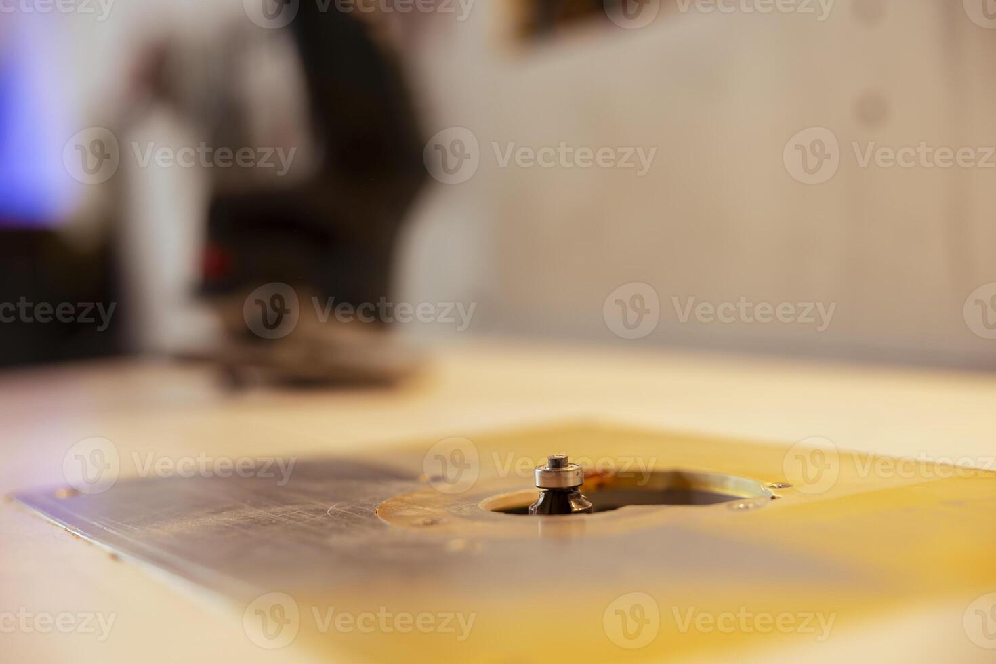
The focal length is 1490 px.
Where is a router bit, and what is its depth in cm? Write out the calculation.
Location: (559, 488)
Endpoints: (553, 455), (566, 513)
Apparent size = √((566 − 553)² + (513 − 455)²) = 59 px
Real size ≈ 1.7 cm
Distance = focal length × real size ÷ apparent size = 1490 × 1.7 ÷ 59 = 42.9 cm
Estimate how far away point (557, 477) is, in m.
0.42
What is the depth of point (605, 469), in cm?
47.8
